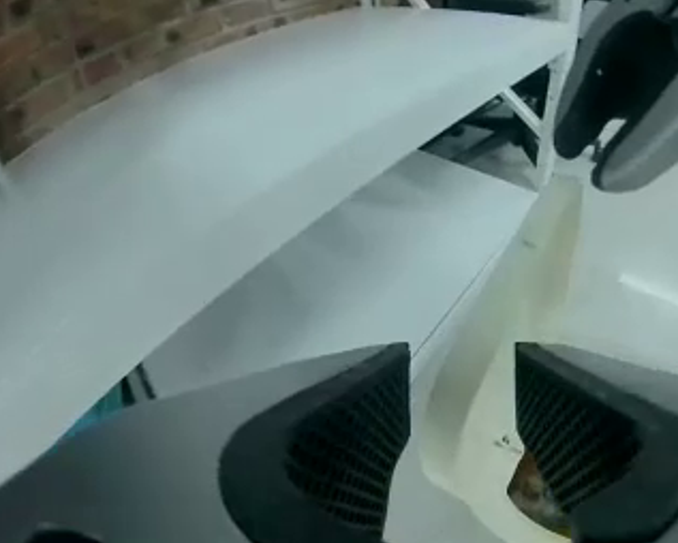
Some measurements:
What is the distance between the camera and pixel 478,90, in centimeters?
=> 29.7 centimeters
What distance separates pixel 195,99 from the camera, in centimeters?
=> 40.2 centimeters
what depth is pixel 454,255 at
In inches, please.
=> 25.5 inches
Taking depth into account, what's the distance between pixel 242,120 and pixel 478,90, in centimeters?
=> 25.7 centimeters
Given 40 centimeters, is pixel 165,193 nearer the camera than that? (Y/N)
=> Y
